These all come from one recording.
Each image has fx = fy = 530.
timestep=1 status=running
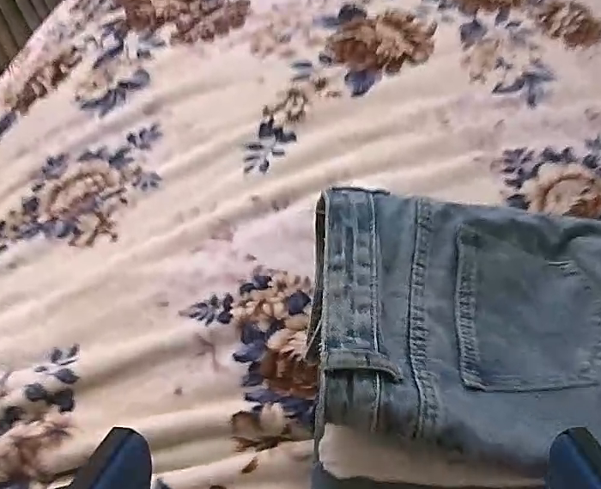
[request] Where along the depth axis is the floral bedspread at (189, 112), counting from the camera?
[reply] approximately 65.8 centimeters
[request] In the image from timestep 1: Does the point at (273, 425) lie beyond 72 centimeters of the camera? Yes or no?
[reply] no
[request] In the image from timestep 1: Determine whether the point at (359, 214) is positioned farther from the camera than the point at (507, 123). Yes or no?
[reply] no
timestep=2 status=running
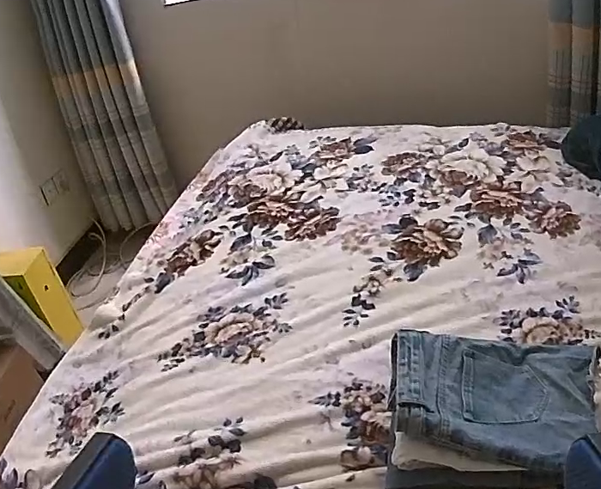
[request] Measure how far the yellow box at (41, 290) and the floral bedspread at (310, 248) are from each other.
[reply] approximately 102.9 centimeters
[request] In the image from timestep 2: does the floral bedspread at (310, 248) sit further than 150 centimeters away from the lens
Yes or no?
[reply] no
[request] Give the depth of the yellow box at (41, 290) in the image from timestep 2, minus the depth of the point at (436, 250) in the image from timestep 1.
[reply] 127.1 centimeters
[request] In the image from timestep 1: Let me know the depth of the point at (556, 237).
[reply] approximately 39.1 centimeters
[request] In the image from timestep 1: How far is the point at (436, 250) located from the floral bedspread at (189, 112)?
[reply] approximately 41.6 centimeters
